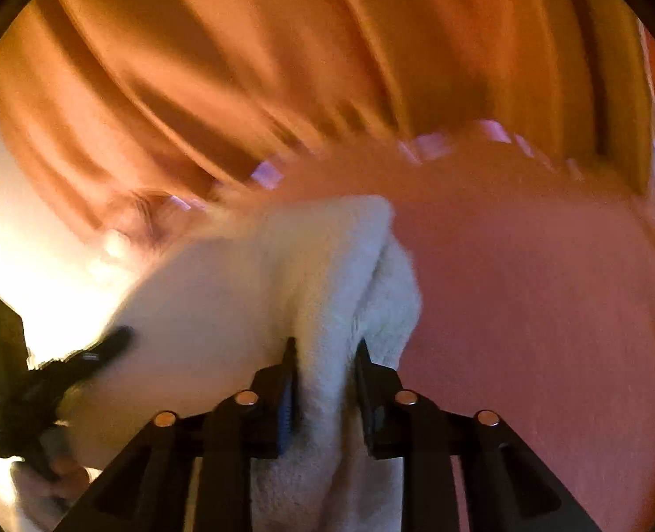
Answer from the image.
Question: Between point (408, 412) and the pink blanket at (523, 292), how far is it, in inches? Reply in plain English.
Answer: Point (408, 412) lies at a distance from the pink blanket at (523, 292) of about 5.0 in.

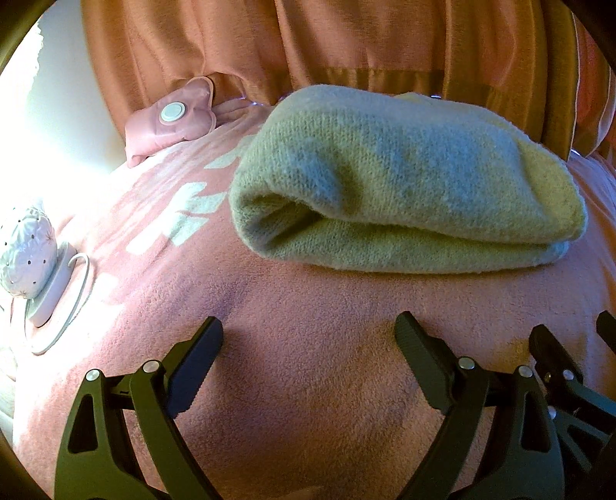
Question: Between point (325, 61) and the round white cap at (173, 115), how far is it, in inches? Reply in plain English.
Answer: Point (325, 61) lies at a distance from the round white cap at (173, 115) of about 12.0 in.

